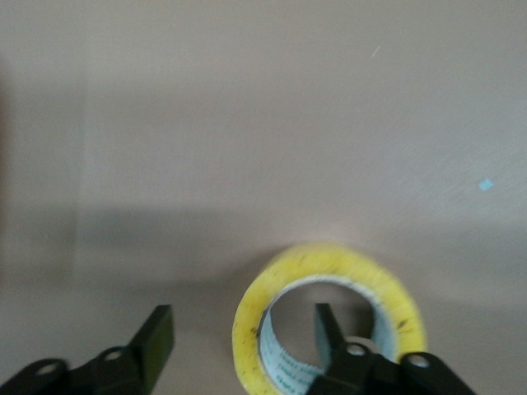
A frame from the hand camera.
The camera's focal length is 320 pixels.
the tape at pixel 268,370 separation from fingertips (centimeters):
3
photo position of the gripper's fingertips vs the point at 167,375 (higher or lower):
higher
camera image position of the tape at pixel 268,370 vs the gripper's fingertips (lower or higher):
lower
